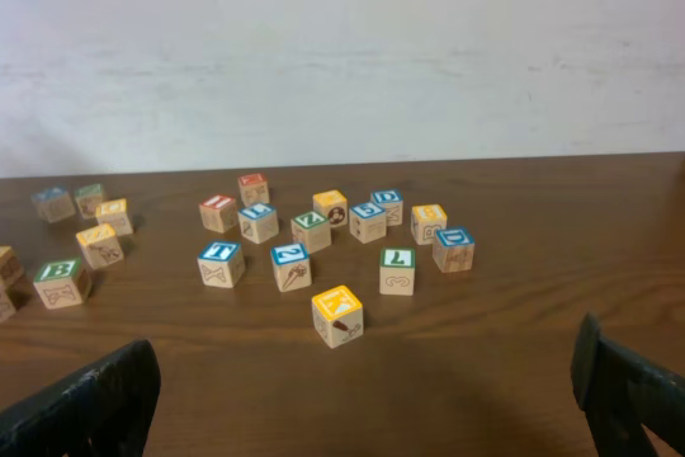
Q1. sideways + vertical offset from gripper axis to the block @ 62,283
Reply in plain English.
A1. The gripper should go 25.4cm left and 11.6cm down.

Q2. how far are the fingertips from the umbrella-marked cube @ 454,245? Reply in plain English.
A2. Close to 29.6cm.

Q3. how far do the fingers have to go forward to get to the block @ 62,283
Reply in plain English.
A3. Close to 22.0cm.

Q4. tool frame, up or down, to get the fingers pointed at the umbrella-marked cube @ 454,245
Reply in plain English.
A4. The gripper should go down.

